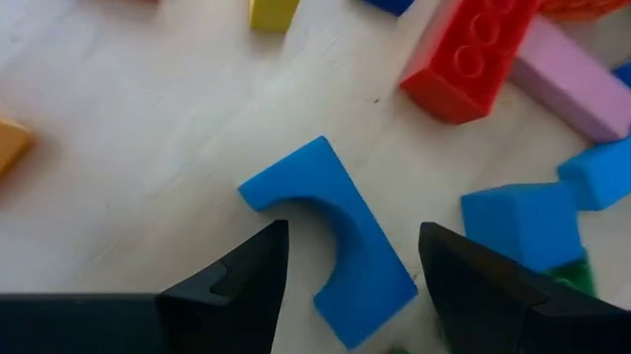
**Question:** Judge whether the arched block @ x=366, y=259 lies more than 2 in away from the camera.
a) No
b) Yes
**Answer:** b) Yes

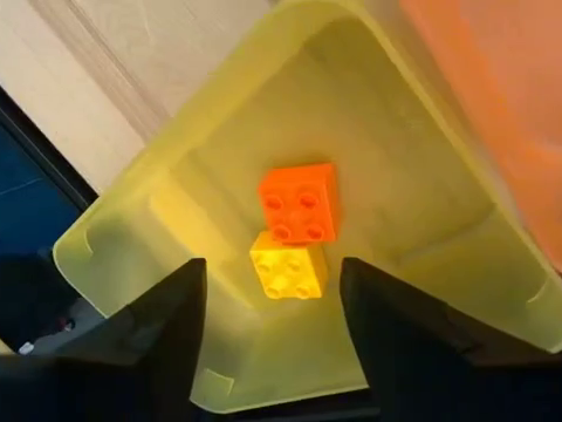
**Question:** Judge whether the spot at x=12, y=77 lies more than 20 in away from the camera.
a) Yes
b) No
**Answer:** b) No

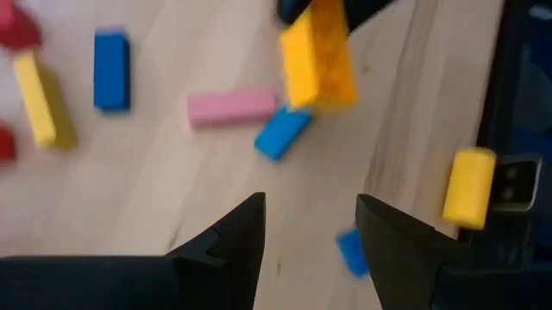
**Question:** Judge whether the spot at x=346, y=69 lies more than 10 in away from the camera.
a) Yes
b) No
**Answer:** b) No

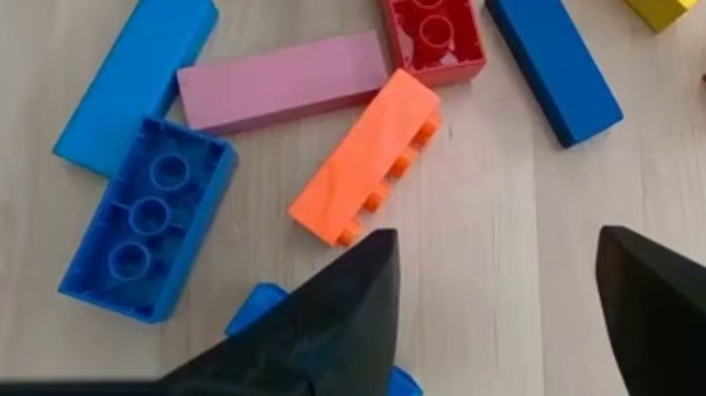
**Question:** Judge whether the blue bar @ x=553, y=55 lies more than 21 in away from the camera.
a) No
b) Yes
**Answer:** a) No

